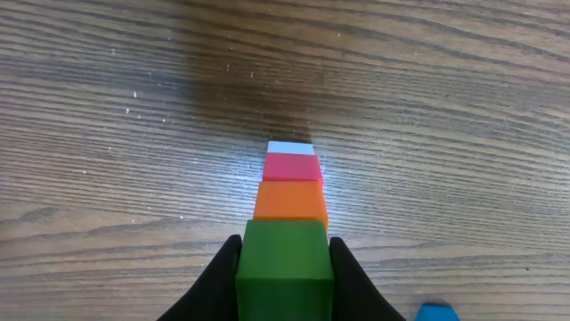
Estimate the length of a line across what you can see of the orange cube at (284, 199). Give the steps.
Physical size ≈ 2.6 cm
Edges: (258, 196), (325, 205)
Apparent size = √((325 - 258)² + (205 - 196)²) = 68 px
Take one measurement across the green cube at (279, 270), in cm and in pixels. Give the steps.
Physical size ≈ 2.6 cm
Edges: (238, 270), (332, 270)
Apparent size = 332 - 238 = 94 px
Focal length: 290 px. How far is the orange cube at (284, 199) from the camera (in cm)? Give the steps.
Distance = focal length · physical size / apparent size = 290 · 2.6 / 68 = 11.1 cm
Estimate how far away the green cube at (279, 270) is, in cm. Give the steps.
Distance = focal length · physical size / apparent size = 290 · 2.6 / 94 = 8.0 cm
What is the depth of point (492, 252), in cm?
20.2
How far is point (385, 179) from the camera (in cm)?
18.0
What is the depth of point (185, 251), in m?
0.20
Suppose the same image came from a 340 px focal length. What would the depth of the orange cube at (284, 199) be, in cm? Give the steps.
Distance = focal length · physical size / apparent size = 340 · 2.6 / 68 = 13.0 cm
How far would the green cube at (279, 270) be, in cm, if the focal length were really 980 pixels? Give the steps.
Distance = focal length · physical size / apparent size = 980 · 2.6 / 94 = 27.1 cm
